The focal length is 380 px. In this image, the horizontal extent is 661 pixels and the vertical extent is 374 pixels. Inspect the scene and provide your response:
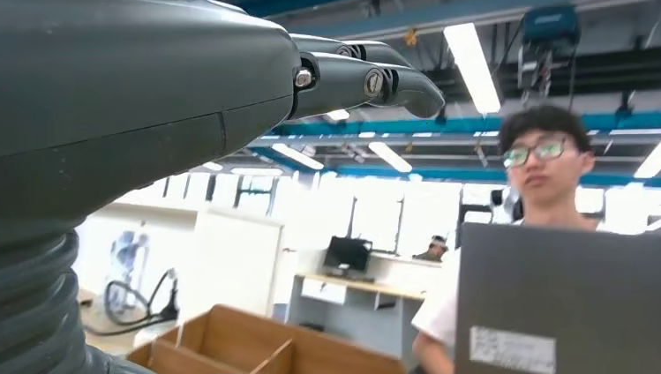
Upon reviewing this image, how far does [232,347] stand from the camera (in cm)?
32.9

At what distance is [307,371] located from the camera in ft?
0.96

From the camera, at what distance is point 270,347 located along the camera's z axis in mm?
312

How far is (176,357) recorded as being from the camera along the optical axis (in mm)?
286

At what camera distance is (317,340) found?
289 millimetres
